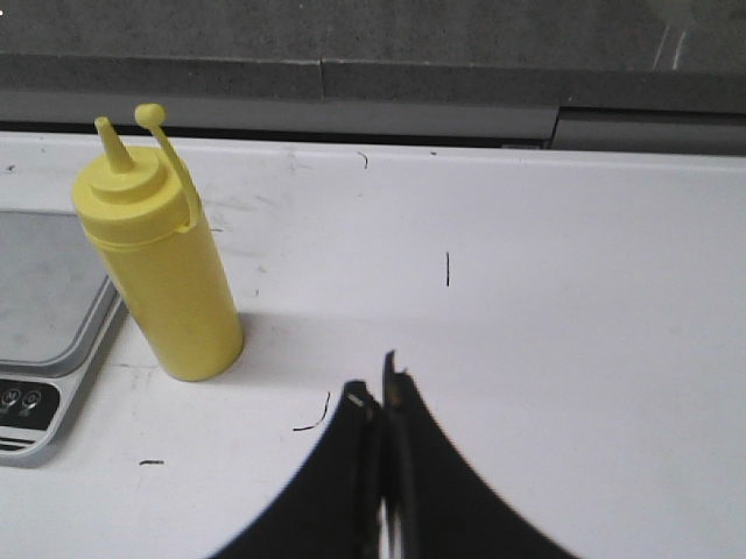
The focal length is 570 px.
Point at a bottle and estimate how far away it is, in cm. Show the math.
Location: (135, 198)
Edge pixels: (106, 266), (208, 226)
Size in pixels = √((208 − 106)² + (266 − 226)²) = 110 px
Physical size ≈ 5.8 cm
Distance from the camera = focal length × physical size ÷ size in pixels = 570 × 5.8 ÷ 110 = 30.1 cm
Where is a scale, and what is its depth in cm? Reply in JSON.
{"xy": [61, 305], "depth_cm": 40.9}
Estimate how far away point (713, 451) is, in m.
0.37
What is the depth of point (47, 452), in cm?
37.5
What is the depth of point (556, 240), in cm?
49.4
